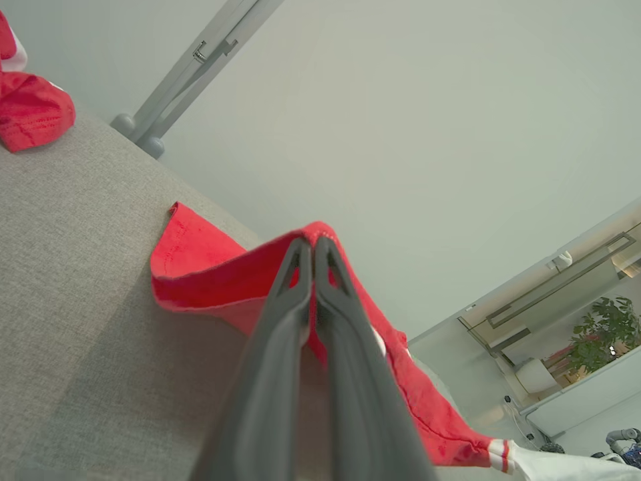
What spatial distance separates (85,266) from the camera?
0.197 meters

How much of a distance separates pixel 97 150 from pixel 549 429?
148.03 inches

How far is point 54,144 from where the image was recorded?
0.786 ft

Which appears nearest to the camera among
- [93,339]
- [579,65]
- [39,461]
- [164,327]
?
[39,461]

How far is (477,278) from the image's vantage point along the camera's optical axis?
36.46 inches

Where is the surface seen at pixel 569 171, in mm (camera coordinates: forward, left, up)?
(771, -574, 160)

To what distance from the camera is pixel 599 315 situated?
3364mm

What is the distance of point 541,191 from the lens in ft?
2.606

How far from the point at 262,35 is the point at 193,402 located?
576mm

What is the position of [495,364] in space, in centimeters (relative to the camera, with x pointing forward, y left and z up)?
(358.6, -185.3, -131.9)

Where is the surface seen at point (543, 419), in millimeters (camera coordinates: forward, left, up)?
(2783, -1846, -1489)

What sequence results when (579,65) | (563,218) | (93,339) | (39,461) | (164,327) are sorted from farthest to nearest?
(563,218), (579,65), (164,327), (93,339), (39,461)

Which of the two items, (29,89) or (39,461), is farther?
(29,89)

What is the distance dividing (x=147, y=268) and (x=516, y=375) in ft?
14.466

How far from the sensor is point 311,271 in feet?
0.296

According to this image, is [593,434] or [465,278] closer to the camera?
[465,278]

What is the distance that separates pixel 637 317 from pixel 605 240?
80.1 cm

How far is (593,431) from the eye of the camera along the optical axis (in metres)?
2.708

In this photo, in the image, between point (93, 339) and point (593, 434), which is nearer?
point (93, 339)

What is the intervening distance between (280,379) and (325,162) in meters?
0.654

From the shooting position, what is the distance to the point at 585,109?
69.3 centimetres

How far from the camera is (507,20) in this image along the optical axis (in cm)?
58.1

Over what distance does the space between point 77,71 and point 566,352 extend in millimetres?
4509
